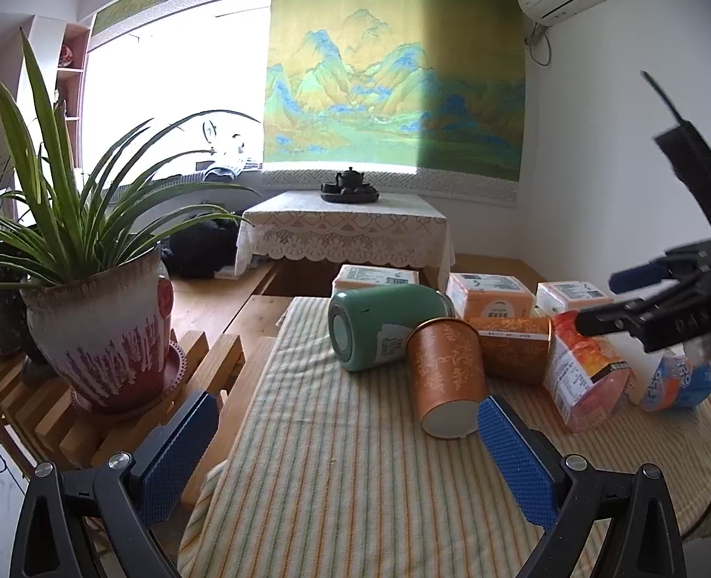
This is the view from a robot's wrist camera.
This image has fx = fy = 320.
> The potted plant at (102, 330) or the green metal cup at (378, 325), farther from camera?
The green metal cup
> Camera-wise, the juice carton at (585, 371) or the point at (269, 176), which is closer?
The juice carton at (585, 371)
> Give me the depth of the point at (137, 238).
~26.6 cm
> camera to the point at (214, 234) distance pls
~125.7 cm
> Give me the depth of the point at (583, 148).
~109.7 cm
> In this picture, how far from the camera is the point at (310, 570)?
~12.7 cm
